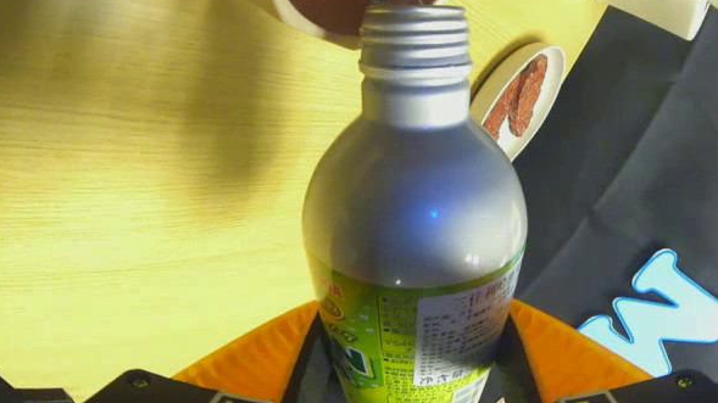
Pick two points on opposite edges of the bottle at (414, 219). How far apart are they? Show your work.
True size ≈ 5.7 cm
Edges: (305, 244), (523, 196)
Size in the image = sqrt((523 - 305)^2 + (244 - 196)^2) = 223 px
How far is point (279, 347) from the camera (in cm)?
10.5
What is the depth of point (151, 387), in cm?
6.4
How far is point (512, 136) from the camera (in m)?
0.540
